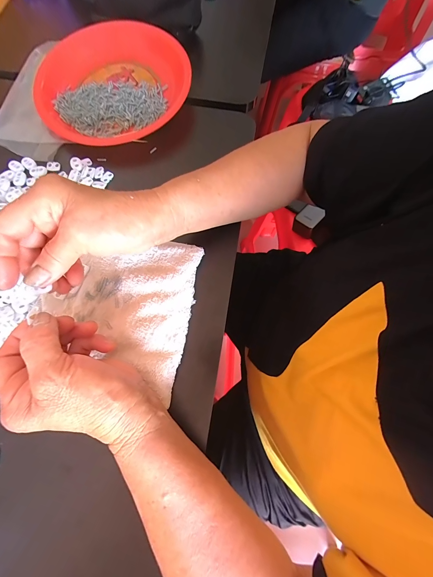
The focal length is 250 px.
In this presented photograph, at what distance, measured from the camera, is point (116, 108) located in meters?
0.374

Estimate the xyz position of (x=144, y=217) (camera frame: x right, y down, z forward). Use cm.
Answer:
(-5.9, -5.8, 20.7)

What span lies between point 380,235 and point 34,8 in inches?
29.93

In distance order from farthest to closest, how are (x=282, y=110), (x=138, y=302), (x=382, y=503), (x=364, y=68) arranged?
(x=364, y=68) > (x=282, y=110) > (x=138, y=302) > (x=382, y=503)

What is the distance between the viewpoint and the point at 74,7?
504mm

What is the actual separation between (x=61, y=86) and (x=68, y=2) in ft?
0.916

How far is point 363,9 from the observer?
0.724m

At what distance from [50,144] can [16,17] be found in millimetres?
381

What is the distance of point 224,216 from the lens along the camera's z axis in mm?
277

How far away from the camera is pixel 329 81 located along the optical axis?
0.726 metres

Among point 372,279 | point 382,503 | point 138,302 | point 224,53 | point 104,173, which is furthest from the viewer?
point 224,53

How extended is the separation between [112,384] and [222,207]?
7.58 inches

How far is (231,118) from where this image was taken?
41.1cm

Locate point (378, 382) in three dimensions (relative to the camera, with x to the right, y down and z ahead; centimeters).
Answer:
(12.6, 7.3, 19.7)

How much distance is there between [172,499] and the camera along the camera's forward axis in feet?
0.610

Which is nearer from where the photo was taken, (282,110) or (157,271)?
(157,271)

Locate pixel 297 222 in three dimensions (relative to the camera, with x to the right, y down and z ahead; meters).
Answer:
(0.196, -0.159, 0.611)

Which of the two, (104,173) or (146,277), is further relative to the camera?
(104,173)

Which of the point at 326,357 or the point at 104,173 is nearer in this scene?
the point at 326,357

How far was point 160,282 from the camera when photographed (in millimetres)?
283

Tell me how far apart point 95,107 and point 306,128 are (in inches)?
12.19

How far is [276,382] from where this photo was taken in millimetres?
297
